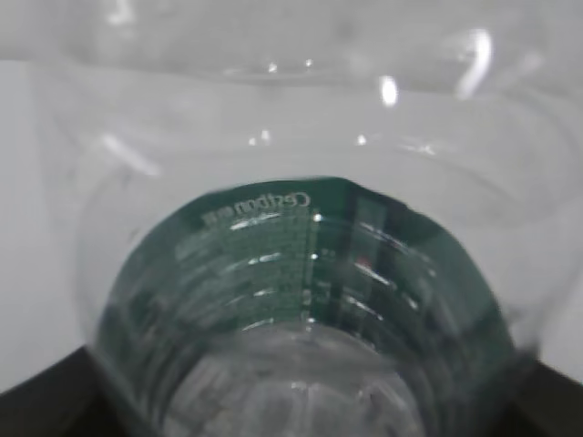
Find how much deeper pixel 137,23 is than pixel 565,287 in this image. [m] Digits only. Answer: 0.175
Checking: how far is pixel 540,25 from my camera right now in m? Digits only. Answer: 0.335
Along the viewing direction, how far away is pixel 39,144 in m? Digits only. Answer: 0.267
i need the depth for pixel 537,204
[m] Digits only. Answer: 0.235
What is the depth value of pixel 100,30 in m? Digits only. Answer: 0.368
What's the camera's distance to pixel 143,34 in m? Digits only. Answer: 0.365
